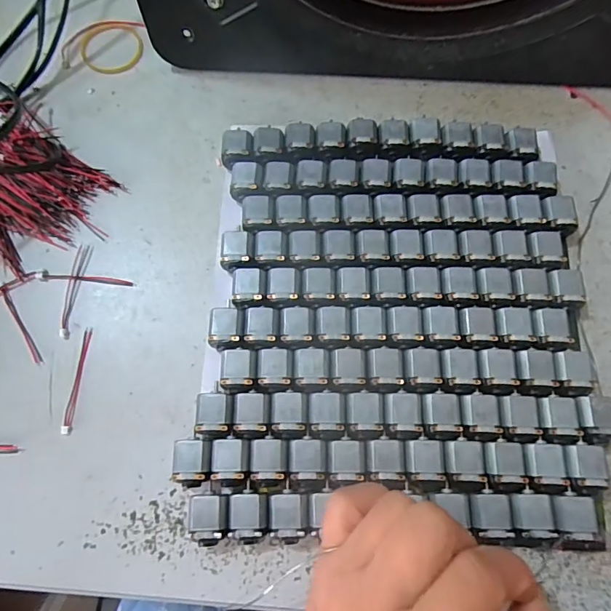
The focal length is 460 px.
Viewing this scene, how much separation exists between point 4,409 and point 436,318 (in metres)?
0.244

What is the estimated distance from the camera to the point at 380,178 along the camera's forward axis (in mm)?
277

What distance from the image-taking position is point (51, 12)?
305 mm

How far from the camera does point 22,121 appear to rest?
0.975 ft

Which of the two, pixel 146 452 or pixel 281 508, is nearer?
pixel 281 508

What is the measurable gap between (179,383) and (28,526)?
0.103m

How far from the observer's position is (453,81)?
1.027 ft

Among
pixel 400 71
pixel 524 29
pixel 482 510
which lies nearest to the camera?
pixel 482 510

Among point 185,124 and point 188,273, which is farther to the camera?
point 185,124

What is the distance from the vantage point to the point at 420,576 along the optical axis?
0.158m

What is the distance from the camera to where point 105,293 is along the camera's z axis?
0.897ft

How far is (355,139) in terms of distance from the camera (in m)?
0.282

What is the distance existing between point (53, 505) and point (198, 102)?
26.2 cm

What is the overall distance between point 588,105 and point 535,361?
186 millimetres

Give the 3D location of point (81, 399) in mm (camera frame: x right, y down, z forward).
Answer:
(-126, 53, 258)

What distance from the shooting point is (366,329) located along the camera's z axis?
9.76 inches

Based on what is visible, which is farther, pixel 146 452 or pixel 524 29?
pixel 524 29

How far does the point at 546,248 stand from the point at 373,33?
168mm

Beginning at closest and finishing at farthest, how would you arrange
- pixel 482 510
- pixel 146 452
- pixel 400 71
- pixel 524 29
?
pixel 482 510 → pixel 146 452 → pixel 524 29 → pixel 400 71

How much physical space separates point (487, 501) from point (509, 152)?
200 mm

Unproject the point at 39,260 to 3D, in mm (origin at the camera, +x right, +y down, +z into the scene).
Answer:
(-164, -28, 282)

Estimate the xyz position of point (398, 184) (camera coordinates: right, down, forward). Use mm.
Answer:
(56, -73, 275)

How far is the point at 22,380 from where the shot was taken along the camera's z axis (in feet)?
0.843
